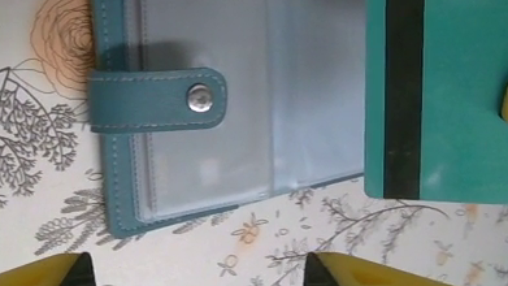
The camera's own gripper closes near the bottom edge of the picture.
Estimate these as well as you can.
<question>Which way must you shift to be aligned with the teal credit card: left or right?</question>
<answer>right</answer>
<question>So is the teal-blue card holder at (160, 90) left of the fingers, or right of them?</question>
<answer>left</answer>
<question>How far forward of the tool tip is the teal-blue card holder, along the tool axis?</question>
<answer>about 3.4 inches</answer>
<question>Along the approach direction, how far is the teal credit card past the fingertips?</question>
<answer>about 3.5 inches</answer>
